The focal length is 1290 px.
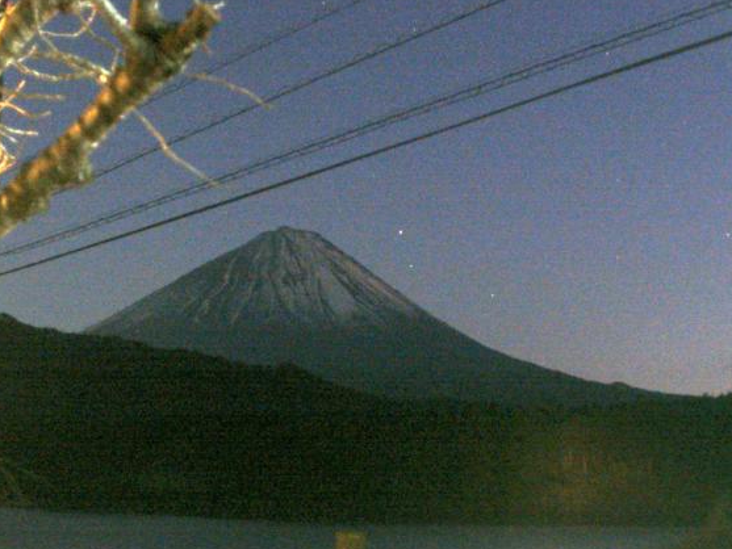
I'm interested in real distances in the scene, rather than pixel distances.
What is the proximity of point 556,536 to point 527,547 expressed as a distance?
12156 mm

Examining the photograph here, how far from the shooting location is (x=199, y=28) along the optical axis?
5.01m

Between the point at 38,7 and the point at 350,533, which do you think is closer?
the point at 38,7

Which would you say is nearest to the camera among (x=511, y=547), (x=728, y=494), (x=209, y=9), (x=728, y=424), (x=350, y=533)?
(x=209, y=9)

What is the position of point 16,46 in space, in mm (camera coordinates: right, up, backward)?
(-1505, 982, -5540)

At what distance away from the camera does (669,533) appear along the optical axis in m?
68.8

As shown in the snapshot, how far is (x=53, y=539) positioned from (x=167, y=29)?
5642cm

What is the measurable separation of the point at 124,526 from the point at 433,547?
1953 centimetres

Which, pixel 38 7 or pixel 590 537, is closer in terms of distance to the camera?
pixel 38 7

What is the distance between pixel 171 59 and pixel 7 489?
2512 inches

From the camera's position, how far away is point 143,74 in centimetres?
513

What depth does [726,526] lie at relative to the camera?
40.1m

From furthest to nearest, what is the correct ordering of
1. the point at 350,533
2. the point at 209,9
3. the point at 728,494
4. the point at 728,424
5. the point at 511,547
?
the point at 728,424, the point at 511,547, the point at 728,494, the point at 350,533, the point at 209,9

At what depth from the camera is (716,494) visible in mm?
68289

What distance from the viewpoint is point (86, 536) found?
62624 mm

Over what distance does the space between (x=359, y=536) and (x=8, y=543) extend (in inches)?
1539

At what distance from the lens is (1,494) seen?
204ft

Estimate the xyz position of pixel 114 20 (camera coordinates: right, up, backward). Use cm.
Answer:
(-100, 101, -512)

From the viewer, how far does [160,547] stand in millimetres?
58575

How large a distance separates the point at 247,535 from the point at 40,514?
14.0m

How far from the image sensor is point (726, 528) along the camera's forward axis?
39.9 m

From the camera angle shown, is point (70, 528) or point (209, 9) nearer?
point (209, 9)

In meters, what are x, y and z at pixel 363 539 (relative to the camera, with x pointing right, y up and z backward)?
(-0.04, -3.68, -17.88)
